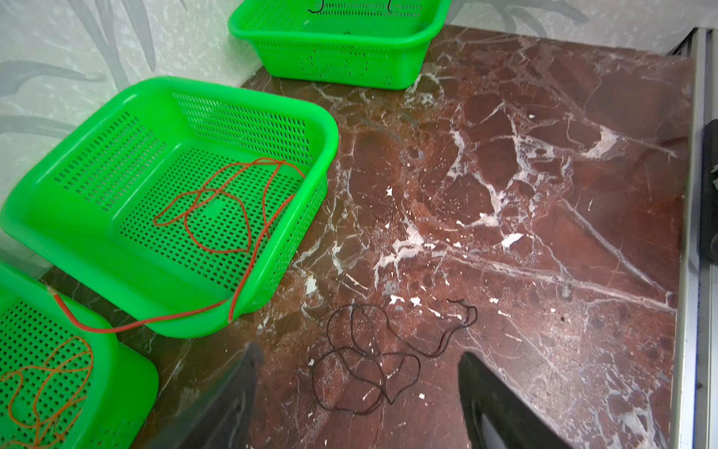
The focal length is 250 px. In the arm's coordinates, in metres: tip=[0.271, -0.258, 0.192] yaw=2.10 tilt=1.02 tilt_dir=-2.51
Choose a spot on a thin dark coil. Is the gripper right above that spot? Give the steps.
Thin dark coil: pixel (375, 356)
Where the gripper would land: (383, 380)
Gap right in the image ~ -0.008 m
Gap up in the image ~ 0.021 m
Image right, in the arm's axes = (cos(yaw), sin(yaw)) = (cos(2.10), sin(2.10)) = (-0.505, 0.863)
Image up, in the arm's axes = (-sin(yaw), cos(yaw)) = (-0.863, -0.505)
Move = gap right * image right + gap up * image up = -0.008 * (-0.505, 0.863) + 0.021 * (-0.863, -0.505) = (-0.014, -0.018) m
New position = tip + move = (0.271, -0.258) + (-0.014, -0.018) = (0.257, -0.276) m
Length of the move = sqrt((-0.014)**2 + (-0.018)**2) = 0.023 m
Lined up (within 0.02 m)? 0.023 >= 0.02, so no
